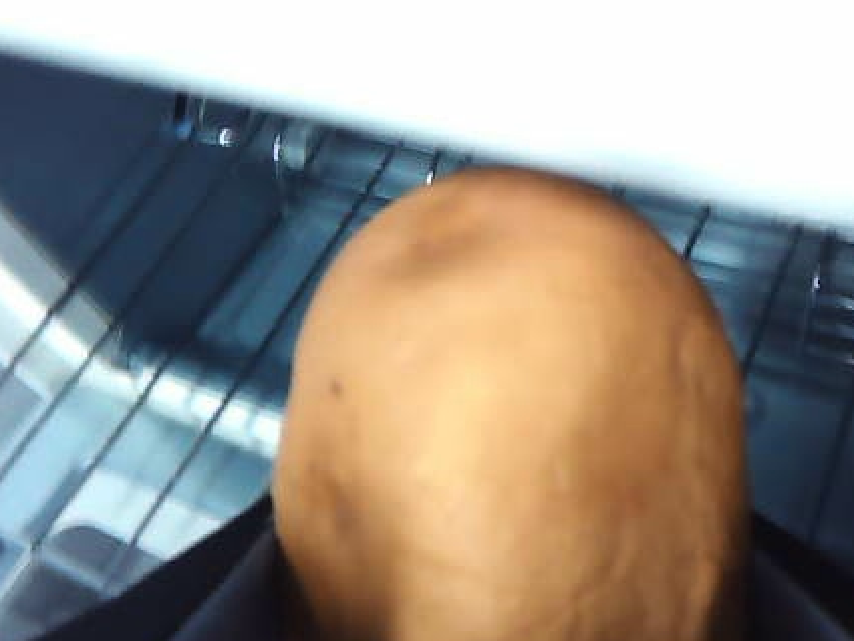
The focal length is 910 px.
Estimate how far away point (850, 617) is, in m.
0.095
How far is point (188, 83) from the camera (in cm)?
8.6
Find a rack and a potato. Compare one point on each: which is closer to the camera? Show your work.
Rack: pixel (109, 446), depth ≈ 25.6 cm
Potato: pixel (508, 484), depth ≈ 8.4 cm
Compare the depths: 8.4 < 25.6
Answer: potato
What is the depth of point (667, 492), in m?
0.091
